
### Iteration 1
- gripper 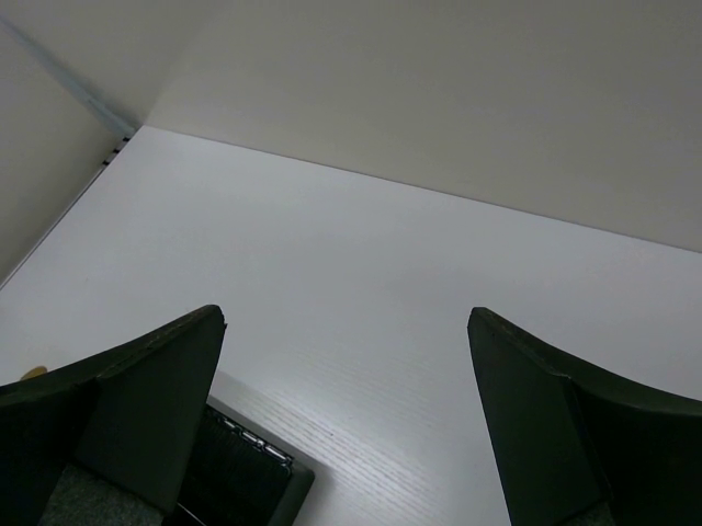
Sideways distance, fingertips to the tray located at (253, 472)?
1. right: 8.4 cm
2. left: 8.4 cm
2.

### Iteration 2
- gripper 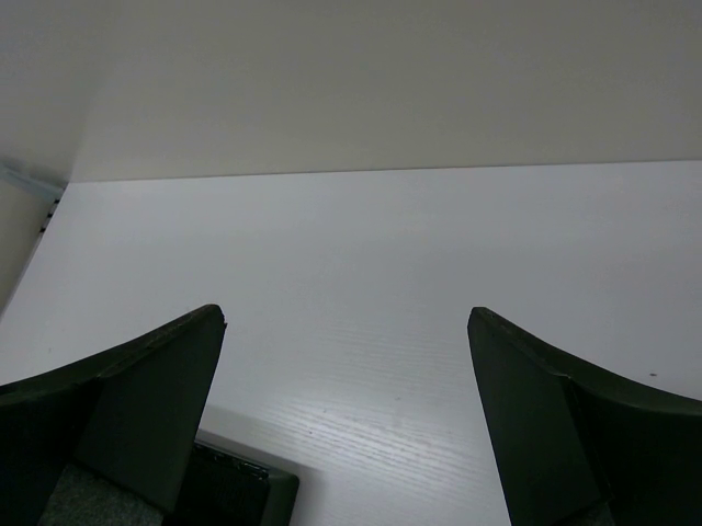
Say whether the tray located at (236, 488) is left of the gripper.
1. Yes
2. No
1.
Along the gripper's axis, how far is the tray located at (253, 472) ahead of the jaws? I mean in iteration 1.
1.3 cm
